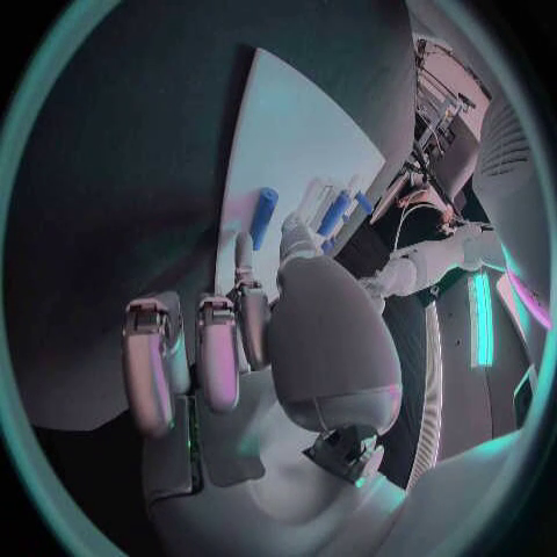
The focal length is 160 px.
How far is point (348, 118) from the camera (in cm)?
11.7
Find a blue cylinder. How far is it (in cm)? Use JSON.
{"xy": [341, 203], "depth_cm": 18.4}
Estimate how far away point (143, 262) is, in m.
0.087
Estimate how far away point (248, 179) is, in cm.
10.4
